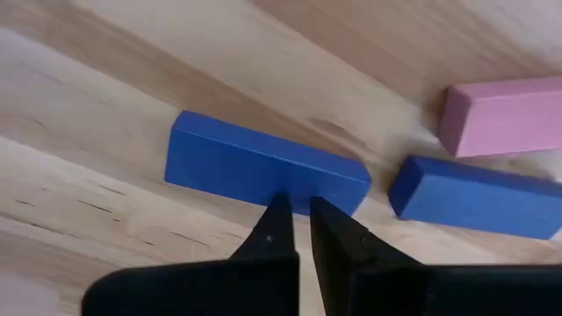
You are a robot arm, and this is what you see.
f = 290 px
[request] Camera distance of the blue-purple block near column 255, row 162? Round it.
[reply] 10 centimeters
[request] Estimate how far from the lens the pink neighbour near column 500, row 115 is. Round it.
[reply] 10 centimeters
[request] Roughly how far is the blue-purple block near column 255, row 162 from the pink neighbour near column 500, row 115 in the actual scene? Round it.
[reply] 8 centimeters
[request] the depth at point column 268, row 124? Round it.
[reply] 11 centimeters
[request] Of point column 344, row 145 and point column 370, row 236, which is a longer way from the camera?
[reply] point column 344, row 145
